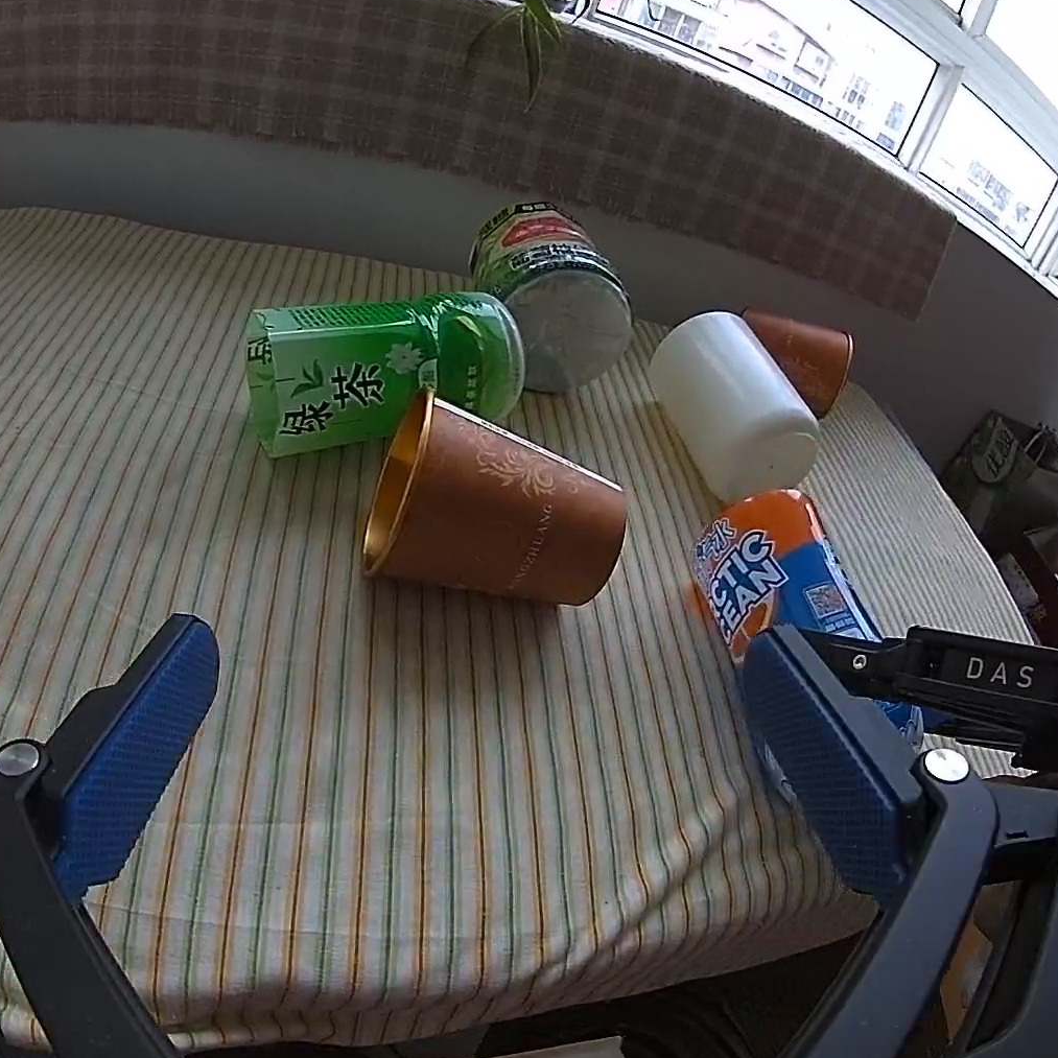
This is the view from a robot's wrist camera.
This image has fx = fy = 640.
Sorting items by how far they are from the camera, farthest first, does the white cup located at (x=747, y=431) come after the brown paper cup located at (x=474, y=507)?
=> No.
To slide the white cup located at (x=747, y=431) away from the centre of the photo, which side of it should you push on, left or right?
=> Left.
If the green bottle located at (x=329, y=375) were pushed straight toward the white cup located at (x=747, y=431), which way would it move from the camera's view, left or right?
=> Right.
